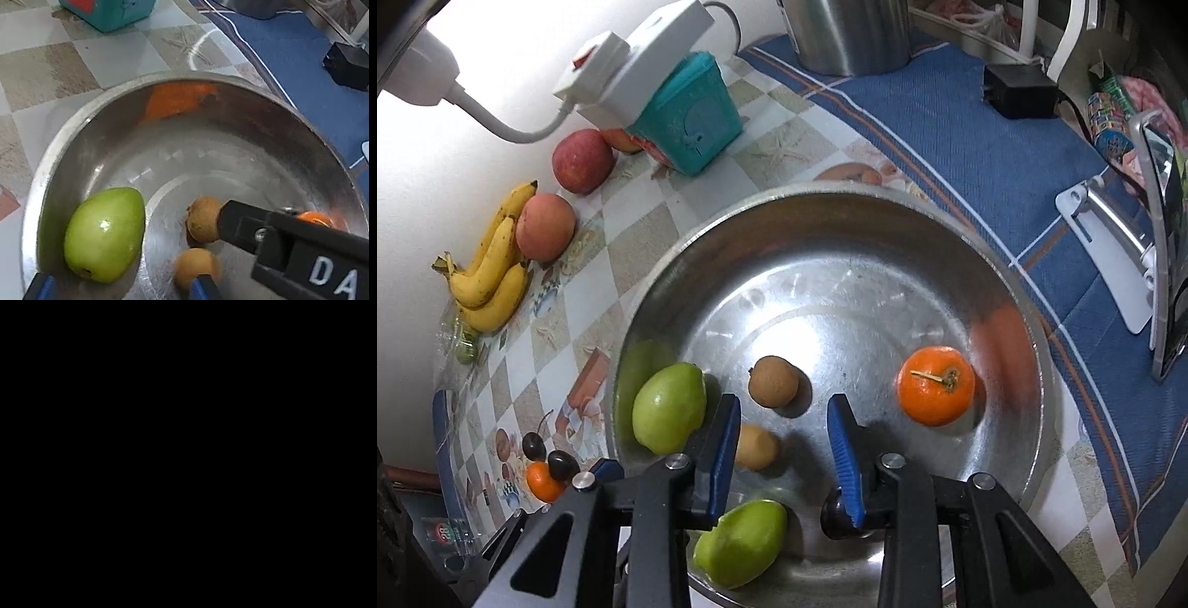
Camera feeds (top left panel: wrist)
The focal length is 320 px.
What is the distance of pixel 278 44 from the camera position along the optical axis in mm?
361

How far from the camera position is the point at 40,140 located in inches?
7.50

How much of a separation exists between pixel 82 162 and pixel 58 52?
0.116 m

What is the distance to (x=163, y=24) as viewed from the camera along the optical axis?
0.991ft

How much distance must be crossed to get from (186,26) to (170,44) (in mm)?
41

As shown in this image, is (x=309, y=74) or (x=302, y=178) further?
(x=309, y=74)

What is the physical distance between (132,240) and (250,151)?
13.0cm

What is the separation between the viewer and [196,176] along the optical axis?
218 mm

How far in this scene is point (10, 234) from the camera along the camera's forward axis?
154 millimetres

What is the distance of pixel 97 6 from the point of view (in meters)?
0.245

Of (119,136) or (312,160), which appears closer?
(119,136)

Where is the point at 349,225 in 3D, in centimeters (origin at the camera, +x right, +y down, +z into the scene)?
(13.0, 5.2, 22.1)

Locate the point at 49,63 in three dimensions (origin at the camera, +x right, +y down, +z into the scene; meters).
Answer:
(-0.101, -0.070, 0.227)

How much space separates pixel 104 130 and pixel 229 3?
270 millimetres

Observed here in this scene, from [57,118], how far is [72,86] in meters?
0.032

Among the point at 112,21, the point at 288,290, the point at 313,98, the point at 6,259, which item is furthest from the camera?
the point at 313,98

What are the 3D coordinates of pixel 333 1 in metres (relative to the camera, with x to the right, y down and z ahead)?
(0.273, -0.265, 0.485)

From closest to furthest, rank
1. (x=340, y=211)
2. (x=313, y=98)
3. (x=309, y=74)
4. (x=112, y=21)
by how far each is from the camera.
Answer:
(x=340, y=211), (x=112, y=21), (x=313, y=98), (x=309, y=74)

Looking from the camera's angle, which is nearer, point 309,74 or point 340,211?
point 340,211

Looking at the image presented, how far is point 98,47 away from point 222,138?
0.126 meters

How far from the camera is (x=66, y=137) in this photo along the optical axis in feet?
0.534

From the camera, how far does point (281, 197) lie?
0.235m

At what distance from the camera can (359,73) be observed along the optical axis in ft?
1.186
